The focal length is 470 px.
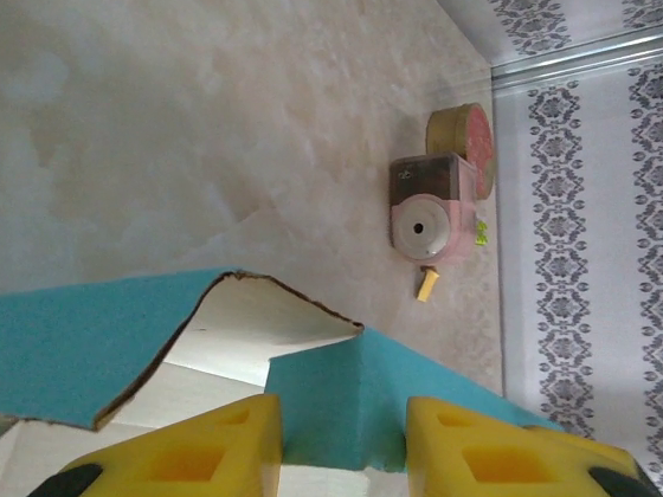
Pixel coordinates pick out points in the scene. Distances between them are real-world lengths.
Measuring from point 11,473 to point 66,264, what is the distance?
71 mm

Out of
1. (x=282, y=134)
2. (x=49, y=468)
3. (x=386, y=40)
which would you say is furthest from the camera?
(x=386, y=40)

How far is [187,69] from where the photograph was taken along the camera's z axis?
21.9 cm

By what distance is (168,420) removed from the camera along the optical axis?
20.3 centimetres

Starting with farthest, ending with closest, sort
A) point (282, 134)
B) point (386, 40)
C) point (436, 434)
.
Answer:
point (386, 40)
point (282, 134)
point (436, 434)

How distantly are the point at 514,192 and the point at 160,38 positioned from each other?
626 millimetres

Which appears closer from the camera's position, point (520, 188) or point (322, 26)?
point (322, 26)

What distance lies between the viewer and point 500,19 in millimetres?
583

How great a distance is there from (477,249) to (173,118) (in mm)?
449

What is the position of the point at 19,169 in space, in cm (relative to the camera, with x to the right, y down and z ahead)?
(-10.6, -2.7, 15.9)

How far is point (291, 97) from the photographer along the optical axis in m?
0.28

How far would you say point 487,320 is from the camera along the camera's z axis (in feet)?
1.96

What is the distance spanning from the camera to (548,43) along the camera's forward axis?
0.64 metres

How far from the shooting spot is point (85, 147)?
0.585 feet

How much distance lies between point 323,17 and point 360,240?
157mm

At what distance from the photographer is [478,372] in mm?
561

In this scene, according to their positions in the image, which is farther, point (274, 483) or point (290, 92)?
point (290, 92)

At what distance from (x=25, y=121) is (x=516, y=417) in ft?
0.63

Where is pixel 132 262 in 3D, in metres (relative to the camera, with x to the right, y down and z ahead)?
(-0.082, 0.006, 0.192)

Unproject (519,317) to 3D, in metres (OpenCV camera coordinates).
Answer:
(0.287, 0.106, 0.705)

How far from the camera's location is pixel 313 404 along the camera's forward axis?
3.73 inches

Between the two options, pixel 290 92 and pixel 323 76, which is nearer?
pixel 290 92

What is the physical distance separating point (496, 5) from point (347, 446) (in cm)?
60.4
